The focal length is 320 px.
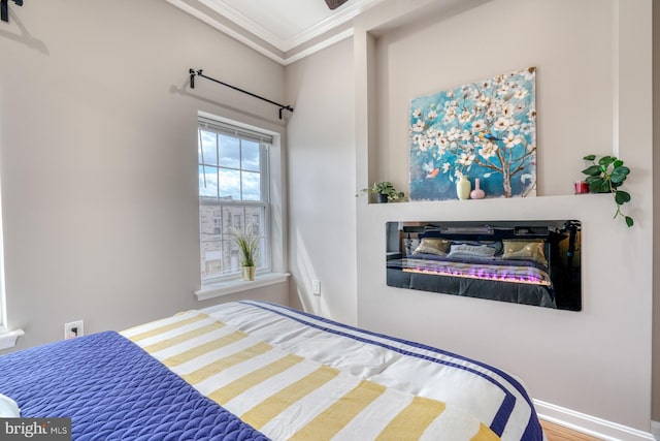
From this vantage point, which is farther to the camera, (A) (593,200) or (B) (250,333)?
(A) (593,200)

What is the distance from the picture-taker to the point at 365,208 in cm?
247

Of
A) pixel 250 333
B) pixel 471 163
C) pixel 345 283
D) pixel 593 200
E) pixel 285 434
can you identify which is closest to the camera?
pixel 285 434

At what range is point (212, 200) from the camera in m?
2.67

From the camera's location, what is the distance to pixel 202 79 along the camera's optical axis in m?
2.46

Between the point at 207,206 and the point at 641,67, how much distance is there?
2.85m

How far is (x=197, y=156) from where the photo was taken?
2.43 m

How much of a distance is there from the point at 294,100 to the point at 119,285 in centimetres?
218

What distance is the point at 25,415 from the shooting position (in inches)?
30.7

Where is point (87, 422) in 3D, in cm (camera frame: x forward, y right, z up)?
(75, -58, -48)

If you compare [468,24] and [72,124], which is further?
[468,24]

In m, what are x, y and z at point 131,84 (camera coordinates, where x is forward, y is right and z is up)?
(2.06, -1.30, 0.89)

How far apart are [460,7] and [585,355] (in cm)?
230

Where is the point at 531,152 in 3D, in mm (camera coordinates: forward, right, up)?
(1917, 1226, 414)

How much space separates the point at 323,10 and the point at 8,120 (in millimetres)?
2200

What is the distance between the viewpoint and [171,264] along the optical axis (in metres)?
2.27

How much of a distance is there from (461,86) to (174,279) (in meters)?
2.44

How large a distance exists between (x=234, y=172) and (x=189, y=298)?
1.16 metres

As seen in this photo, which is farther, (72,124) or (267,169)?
(267,169)

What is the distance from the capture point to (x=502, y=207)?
75.2 inches

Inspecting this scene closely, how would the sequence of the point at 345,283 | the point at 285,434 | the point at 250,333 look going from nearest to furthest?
the point at 285,434
the point at 250,333
the point at 345,283

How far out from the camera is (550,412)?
1817mm

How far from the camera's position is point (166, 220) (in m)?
2.24
